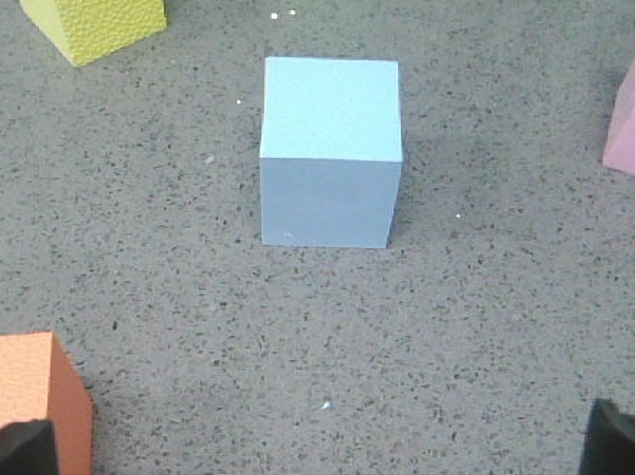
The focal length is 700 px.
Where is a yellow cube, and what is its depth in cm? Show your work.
Position in the image: (91, 22)
Opposite edges: (38, 26), (164, 26)
Apparent size = 164 - 38 = 126 px
True size ~ 6.9 cm
Distance = focal length * true size / apparent size = 700 * 6.9 / 126 = 38.3 cm
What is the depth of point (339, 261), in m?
0.331
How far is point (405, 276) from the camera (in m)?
0.328
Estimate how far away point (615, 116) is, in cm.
37.5
